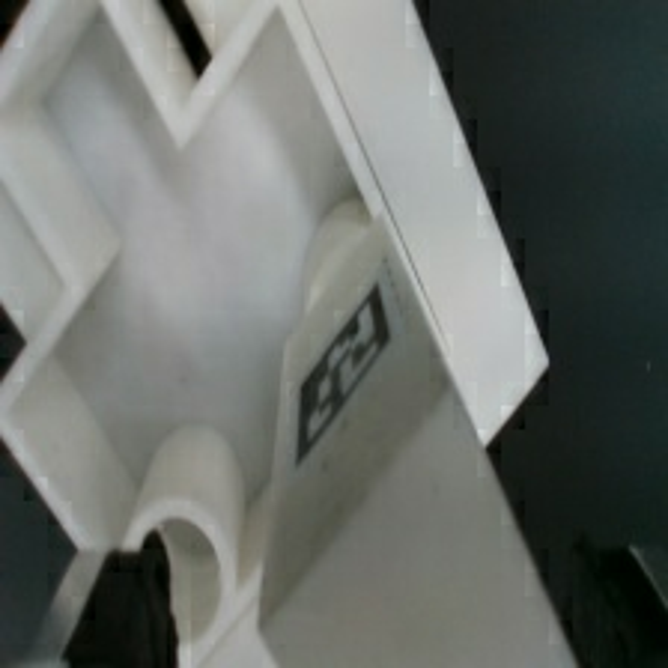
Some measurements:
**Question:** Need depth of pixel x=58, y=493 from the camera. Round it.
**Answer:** 14 cm

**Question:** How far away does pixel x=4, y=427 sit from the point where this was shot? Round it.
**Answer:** 13 cm

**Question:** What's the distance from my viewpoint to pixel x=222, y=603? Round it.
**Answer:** 15 cm

